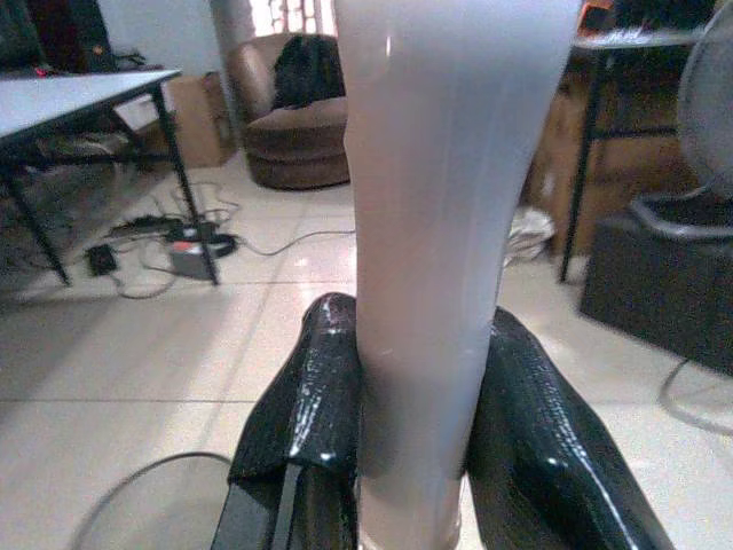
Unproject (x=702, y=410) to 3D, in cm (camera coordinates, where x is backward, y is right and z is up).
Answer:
(-95.8, 68.3, -27.8)

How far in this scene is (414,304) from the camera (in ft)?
0.205

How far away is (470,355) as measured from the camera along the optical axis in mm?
68

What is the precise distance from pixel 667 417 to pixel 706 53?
0.711 metres

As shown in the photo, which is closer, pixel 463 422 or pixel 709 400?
pixel 463 422

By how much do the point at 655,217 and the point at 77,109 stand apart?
1220 millimetres

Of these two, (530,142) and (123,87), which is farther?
(123,87)

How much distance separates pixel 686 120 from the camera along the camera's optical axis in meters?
0.914

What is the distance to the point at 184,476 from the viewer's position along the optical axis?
2.337 feet

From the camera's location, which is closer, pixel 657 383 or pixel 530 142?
pixel 530 142

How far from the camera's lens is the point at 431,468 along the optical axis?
0.074 m

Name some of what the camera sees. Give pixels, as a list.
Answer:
- pale broom handle (441, 207)
- brown armchair (291, 126)

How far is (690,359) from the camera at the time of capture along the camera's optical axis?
42.11 inches

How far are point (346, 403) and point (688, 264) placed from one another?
115.4 cm

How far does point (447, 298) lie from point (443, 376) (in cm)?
1.3

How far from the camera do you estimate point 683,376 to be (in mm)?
1033

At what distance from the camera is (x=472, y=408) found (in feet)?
0.249

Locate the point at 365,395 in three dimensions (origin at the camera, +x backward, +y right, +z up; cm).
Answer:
(-7.2, -0.1, -1.8)
